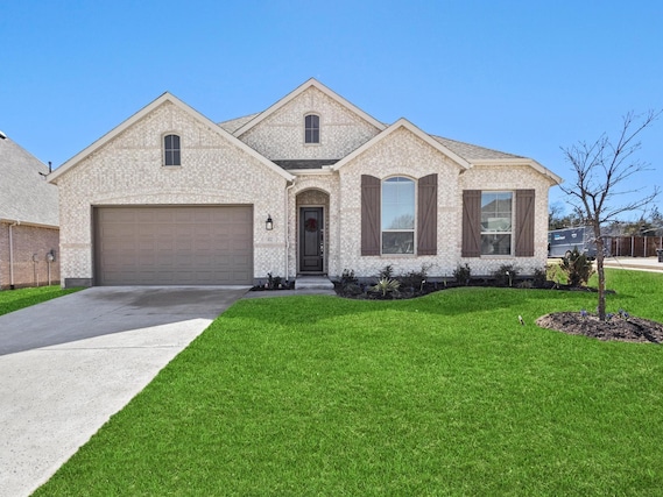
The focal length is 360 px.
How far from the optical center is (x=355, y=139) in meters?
13.0

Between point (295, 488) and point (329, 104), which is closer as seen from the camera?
point (295, 488)

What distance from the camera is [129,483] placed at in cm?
228

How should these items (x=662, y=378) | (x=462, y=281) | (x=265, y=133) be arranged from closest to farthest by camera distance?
(x=662, y=378) → (x=462, y=281) → (x=265, y=133)

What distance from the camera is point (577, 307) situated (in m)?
7.65

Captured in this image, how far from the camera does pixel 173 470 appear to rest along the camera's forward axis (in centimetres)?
240

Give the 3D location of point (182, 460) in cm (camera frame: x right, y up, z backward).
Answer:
(-104, -148, -251)

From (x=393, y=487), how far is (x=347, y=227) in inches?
358

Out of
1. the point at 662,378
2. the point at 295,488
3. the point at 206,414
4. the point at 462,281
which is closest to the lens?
the point at 295,488

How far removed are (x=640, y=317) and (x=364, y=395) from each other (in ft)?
20.4

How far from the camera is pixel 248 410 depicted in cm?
321

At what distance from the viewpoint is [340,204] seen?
11153 millimetres

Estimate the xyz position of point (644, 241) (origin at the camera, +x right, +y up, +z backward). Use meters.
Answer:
(25.30, 0.58, -30.53)

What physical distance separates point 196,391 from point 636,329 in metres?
6.41

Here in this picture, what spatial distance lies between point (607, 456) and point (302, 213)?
35.1 feet

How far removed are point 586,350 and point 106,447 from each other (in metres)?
5.53

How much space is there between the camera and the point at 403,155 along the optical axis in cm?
1101

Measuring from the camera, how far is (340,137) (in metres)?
13.0

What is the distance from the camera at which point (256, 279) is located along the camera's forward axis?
11.0 metres

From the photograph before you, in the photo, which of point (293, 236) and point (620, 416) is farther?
point (293, 236)

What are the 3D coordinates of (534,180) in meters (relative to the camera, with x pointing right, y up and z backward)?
(6.38, 2.14, -11.77)

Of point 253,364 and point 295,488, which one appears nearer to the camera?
point 295,488

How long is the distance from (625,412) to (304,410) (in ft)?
9.11
